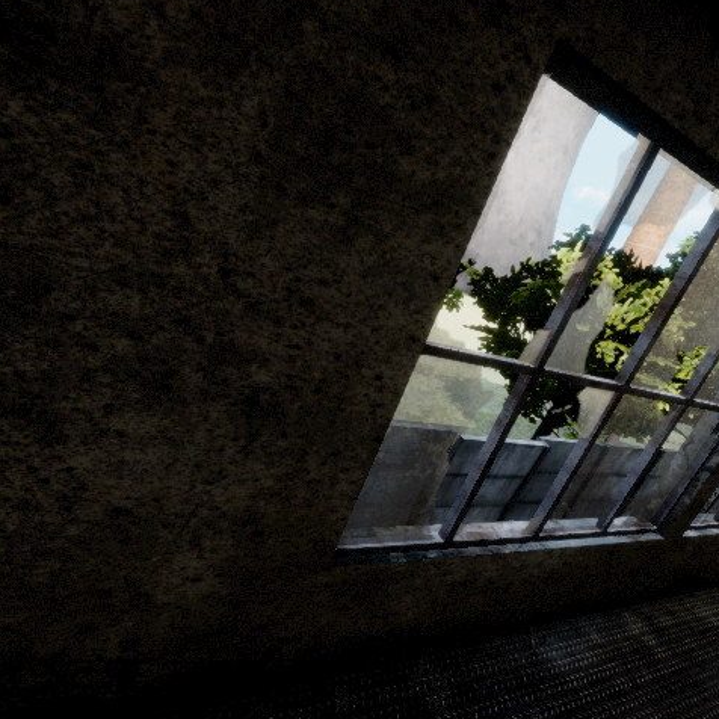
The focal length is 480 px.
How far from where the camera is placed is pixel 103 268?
4.81 ft

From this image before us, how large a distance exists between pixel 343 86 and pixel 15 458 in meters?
1.69

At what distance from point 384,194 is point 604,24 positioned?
1.11 meters

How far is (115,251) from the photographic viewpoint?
1.47 metres

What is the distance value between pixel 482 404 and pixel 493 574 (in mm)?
24411

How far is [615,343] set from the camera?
1348cm

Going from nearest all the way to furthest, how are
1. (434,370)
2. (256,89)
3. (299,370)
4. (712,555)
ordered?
1. (256,89)
2. (299,370)
3. (712,555)
4. (434,370)

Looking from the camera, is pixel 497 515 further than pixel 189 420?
Yes

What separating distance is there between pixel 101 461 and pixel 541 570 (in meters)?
3.46

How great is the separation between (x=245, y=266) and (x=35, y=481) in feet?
3.58

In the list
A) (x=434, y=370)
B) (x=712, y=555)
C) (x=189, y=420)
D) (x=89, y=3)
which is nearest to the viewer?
(x=89, y=3)

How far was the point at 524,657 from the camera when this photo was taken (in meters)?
3.94

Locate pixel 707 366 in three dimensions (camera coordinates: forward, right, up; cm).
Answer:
(388, 256, -6)

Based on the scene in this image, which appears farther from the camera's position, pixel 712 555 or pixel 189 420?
pixel 712 555

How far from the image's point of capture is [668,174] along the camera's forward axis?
2680 inches

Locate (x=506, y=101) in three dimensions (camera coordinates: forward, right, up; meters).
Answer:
(1.95, 0.55, 0.99)

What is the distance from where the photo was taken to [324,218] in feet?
5.81

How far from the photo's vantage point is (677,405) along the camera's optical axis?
3997 mm

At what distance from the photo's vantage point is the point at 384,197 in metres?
1.86

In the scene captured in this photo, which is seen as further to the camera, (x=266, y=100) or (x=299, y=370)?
(x=299, y=370)

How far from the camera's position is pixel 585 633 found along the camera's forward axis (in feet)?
14.9

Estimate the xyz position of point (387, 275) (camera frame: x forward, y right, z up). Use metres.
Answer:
(2.02, 0.11, 0.34)

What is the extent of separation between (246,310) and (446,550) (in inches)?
90.3
